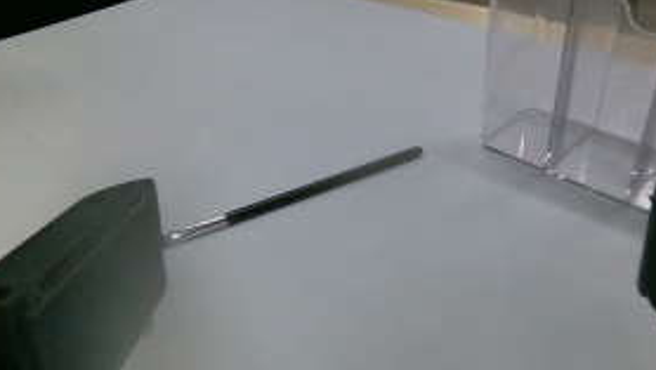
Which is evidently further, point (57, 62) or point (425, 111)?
point (57, 62)

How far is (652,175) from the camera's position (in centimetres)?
22.0

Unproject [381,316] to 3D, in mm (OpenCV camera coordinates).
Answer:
(22, 53, 207)

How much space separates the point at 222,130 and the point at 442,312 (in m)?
0.195

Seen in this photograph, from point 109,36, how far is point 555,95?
17.09 inches

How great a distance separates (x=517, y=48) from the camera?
0.789 feet

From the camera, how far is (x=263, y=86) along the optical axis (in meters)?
0.383

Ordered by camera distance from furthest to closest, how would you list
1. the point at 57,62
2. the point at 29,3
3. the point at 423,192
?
the point at 29,3, the point at 57,62, the point at 423,192

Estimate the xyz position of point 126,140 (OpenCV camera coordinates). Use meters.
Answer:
(-0.132, -0.030, 0.343)

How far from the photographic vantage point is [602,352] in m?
0.181

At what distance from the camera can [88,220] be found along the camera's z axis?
77mm

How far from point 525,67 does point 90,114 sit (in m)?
0.299

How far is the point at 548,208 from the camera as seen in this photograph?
24.3 cm

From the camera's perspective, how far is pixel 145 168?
0.313m

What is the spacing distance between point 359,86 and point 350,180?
0.113 m

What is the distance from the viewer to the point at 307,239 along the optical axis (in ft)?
0.810

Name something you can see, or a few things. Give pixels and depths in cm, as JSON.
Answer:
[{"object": "thin black brush", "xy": [293, 194], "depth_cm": 26.9}]

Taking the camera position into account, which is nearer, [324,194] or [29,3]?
[324,194]
